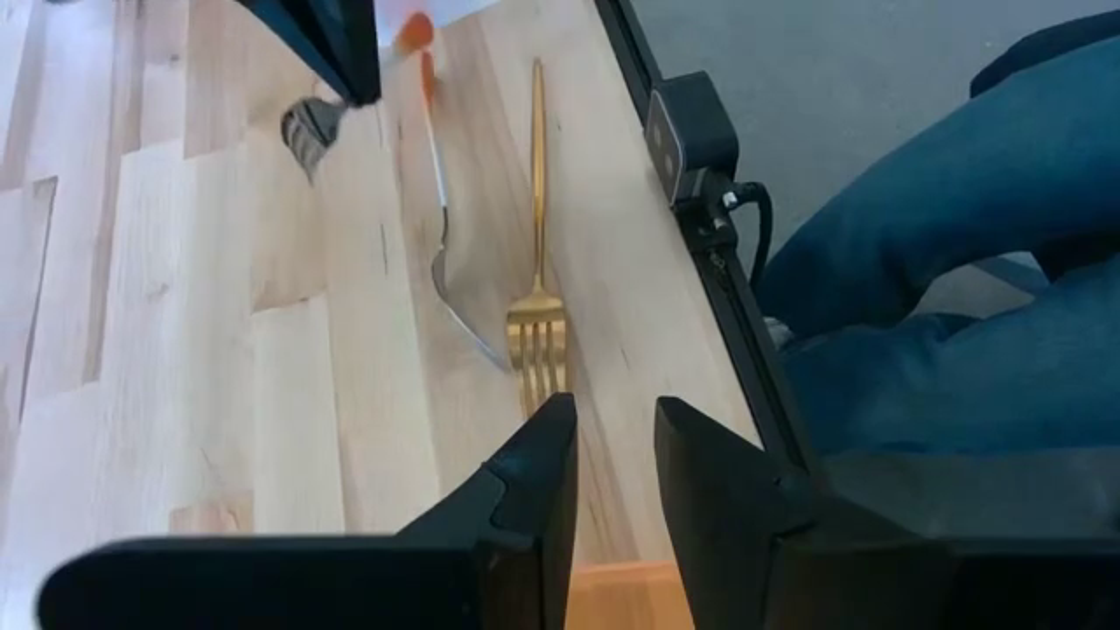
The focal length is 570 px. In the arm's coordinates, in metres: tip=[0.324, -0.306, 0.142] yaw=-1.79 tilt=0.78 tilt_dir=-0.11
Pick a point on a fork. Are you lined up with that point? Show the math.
Fork: pixel (534, 321)
Going straight down, the gripper lands at: (625, 503)
Error right in the image: about -0.038 m
Error up in the image: about 0.079 m
Image right, in the arm's axes = (cos(yaw), sin(yaw)) = (cos(-1.79), sin(-1.79)) = (-0.217, -0.976)
Image up, in the arm's axes = (-sin(yaw), cos(yaw)) = (0.976, -0.217)
Move = error right * image right + error up * image up = -0.038 * (-0.217, -0.976) + 0.079 * (0.976, -0.217) = (0.085, 0.020) m
Target = tip + move = (0.324, -0.306) + (0.085, 0.020) = (0.409, -0.286) m
Distance to move = sqrt(0.085^2 + 0.020^2) = 0.087 m
Lined up (within 0.02 m)? 0.087 >= 0.02, so no
